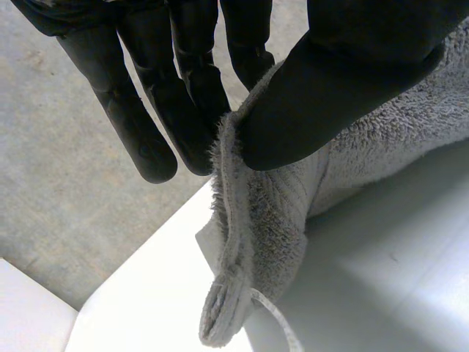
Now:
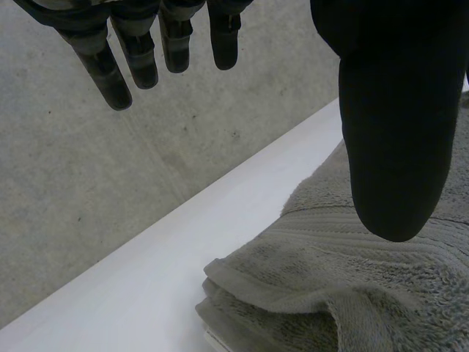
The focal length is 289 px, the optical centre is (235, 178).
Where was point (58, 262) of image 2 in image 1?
[155, 203]
